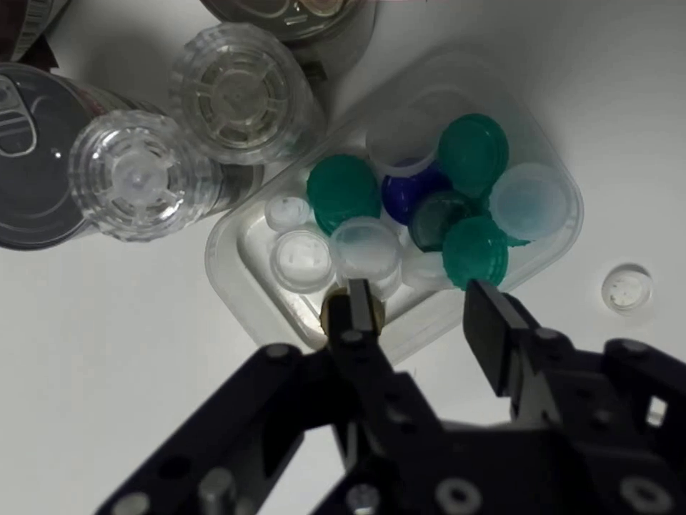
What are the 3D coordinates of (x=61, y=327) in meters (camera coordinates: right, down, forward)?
(-0.188, 0.046, 0.320)

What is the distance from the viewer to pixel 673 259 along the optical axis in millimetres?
298

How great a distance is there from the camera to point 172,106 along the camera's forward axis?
0.17m

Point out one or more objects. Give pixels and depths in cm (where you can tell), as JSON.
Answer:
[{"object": "small clear disc", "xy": [628, 290]}, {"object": "lunchbox", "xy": [259, 325], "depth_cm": 31.3}]

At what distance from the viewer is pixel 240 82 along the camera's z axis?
0.550 feet

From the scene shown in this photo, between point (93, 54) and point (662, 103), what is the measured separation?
13.04 inches

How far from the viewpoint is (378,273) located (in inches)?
11.84

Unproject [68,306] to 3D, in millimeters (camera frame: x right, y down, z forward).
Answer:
(-181, 32, 317)

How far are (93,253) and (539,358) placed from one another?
0.28 m

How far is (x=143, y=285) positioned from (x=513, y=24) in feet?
0.89

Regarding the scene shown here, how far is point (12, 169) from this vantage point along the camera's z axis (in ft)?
0.65

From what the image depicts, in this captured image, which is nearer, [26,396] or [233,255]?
[233,255]

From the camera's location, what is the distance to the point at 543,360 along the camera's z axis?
0.12 metres

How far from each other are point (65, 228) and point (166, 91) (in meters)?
0.12

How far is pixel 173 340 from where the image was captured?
319mm

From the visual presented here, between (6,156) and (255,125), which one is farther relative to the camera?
(6,156)

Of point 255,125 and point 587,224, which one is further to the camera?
point 587,224

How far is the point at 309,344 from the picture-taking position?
0.31 metres
